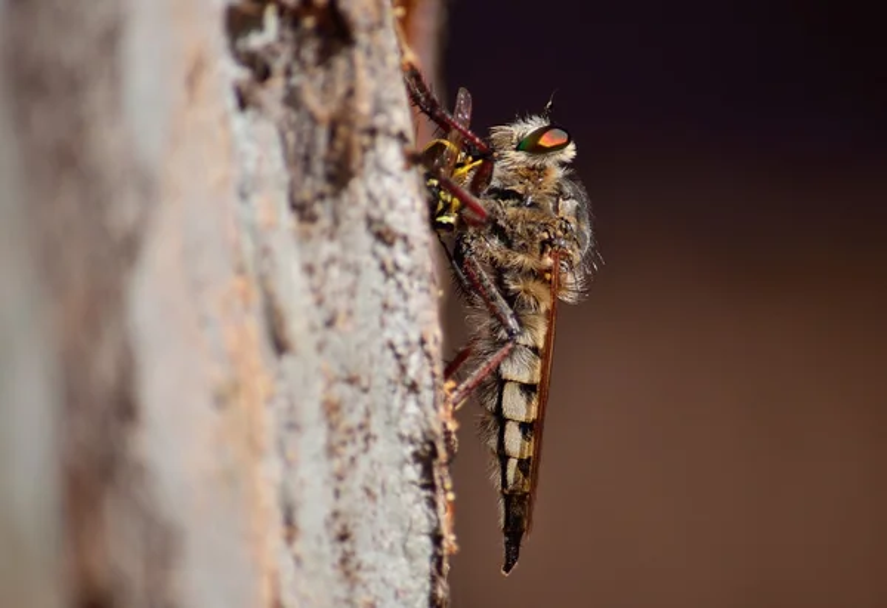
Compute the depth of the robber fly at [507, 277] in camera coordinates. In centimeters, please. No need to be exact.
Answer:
Estimated at 10 centimeters.
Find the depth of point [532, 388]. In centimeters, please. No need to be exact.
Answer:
Around 10 centimeters.
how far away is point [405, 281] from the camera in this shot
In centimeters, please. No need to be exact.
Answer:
Somewhere near 7 centimeters.
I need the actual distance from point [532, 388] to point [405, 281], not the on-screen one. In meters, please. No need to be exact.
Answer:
It's about 0.03 meters.
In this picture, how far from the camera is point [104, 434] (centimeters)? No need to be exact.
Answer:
The depth is 6 centimeters.
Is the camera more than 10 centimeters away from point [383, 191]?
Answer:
nope
